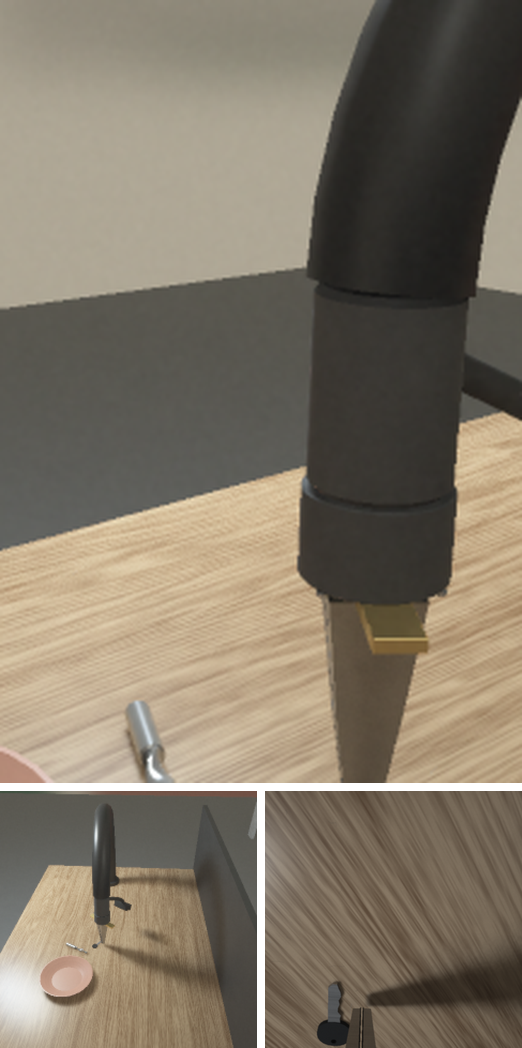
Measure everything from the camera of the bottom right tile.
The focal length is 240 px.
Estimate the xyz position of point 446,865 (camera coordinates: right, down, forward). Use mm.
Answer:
(25, -25, 116)

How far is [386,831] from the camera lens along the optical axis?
0.351 feet

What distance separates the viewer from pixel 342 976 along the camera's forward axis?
140 mm

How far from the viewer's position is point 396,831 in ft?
0.35

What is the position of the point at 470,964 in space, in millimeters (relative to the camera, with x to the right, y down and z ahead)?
(44, 26, 143)

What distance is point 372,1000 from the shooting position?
150 mm

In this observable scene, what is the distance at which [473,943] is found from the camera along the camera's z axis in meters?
0.14

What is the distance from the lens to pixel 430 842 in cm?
11.1

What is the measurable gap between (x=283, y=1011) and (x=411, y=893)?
111 millimetres

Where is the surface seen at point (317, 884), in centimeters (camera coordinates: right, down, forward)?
(-3.7, -1.7, 11.5)

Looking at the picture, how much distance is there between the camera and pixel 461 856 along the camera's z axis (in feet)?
0.38

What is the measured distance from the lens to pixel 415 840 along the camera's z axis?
0.11 m

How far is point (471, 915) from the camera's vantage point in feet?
0.42
